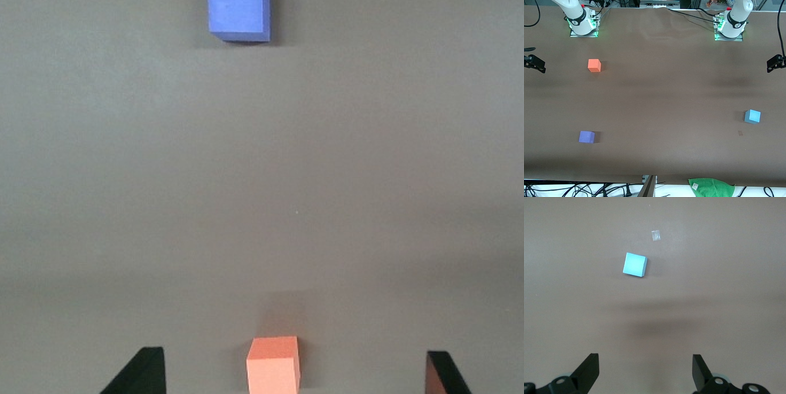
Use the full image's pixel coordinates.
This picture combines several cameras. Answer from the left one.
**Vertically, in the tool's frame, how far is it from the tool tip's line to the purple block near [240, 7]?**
225 mm up

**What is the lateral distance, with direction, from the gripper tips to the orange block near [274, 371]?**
54 mm left

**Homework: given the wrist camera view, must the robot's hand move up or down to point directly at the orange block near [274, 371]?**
down

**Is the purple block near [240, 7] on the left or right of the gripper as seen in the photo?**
left

